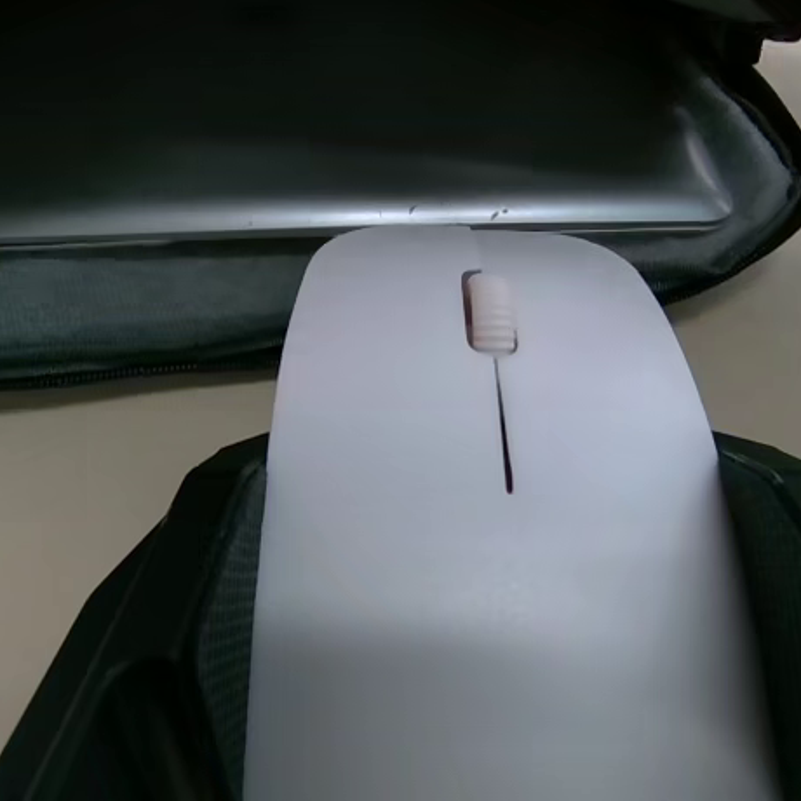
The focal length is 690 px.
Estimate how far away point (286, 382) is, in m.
0.088
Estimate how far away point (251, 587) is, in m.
0.072
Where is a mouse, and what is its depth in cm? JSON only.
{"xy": [504, 617], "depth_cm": 7.2}
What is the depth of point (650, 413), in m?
0.087
